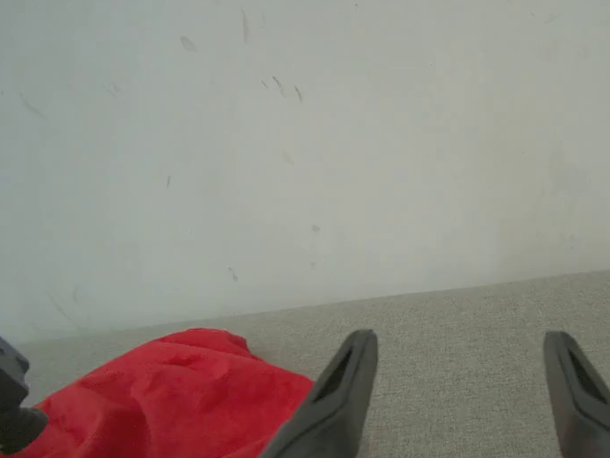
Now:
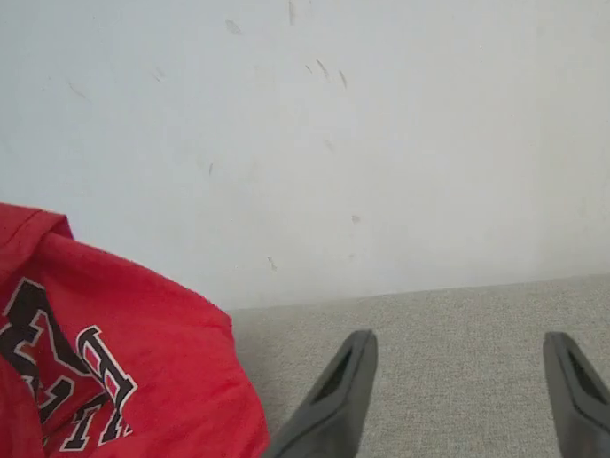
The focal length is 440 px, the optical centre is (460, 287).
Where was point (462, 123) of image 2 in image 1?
[416, 135]
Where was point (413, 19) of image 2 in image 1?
[365, 37]
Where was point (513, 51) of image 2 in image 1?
[462, 68]
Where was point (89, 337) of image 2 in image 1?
moved
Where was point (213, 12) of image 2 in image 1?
[168, 29]
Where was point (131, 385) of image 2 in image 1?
moved
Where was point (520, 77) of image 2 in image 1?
[469, 92]
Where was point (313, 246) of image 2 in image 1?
[273, 255]
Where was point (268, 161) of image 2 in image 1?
[226, 172]
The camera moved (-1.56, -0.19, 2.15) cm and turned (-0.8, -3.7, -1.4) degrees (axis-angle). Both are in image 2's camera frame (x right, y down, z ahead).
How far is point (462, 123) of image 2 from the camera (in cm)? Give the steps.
Match in image 1: (416, 135)
Lens distortion: small
Without the rotation = (416, 135) rotated by (0.8, 3.7, 1.4) degrees = (448, 128)
Parallax in x = 448 − 462 = -14 px
Pixels from centre = 448 − 460 = -12 px
Depth = (focal length × move right − pixels from centre × move ahead) ÷ parallax = (440 × (-1.56) − (-12) × 2.15) ÷ (-14) = (-686.4 − (-25.8)) ÷ (-14) = -660.6 ÷ (-14) = 47.2 cm
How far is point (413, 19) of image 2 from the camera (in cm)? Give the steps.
Match in image 1: (365, 37)
Lens distortion: small
Without the rotation = (365, 37) rotated by (0.8, 3.7, 1.4) degrees = (400, 30)
Parallax in x = 400 − 413 = -13 px
Pixels from centre = 400 − 460 = -60 px
Depth = (focal length × move right − pixels from centre × move ahead) ÷ parallax = (440 × (-1.56) − (-60) × 2.15) ÷ (-13) = (-686.4 − (-129)) ÷ (-13) = -557.4 ÷ (-13) = 42.9 cm
